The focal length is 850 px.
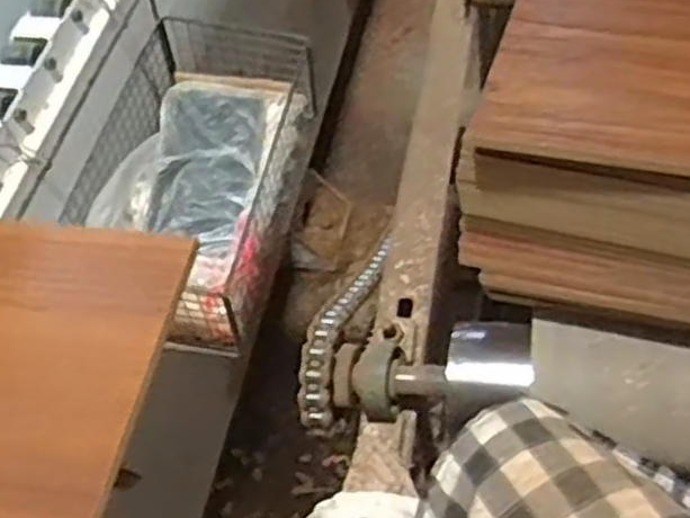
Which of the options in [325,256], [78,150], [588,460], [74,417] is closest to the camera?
[74,417]

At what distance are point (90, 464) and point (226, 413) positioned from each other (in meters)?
0.92

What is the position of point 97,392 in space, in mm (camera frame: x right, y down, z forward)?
(-121, 66, 435)

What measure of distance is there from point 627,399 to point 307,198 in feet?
3.41

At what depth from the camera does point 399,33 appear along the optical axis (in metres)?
2.04

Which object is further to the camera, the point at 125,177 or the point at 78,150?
the point at 125,177

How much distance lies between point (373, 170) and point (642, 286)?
121.2 cm

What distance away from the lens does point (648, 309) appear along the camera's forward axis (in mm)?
628

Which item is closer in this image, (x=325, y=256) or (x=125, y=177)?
(x=125, y=177)

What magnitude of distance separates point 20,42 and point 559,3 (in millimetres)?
392

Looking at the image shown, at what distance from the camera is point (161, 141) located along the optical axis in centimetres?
73.2

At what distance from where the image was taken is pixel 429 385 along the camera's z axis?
721mm

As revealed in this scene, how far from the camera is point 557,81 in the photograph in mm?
579

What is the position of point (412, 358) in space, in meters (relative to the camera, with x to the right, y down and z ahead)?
(0.063, 0.092, 0.775)

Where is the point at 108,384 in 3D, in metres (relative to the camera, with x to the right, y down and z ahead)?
(-0.115, 0.062, 0.434)

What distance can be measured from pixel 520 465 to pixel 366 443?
0.581 ft

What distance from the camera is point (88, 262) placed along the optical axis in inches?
18.70

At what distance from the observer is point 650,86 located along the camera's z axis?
0.56m

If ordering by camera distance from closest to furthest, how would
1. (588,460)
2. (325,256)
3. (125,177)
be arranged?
1. (588,460)
2. (125,177)
3. (325,256)

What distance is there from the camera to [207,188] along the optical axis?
0.71 meters

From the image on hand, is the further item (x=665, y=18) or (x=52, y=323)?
(x=665, y=18)

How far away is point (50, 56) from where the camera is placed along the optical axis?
0.62 meters

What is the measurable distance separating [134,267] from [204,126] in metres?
0.31
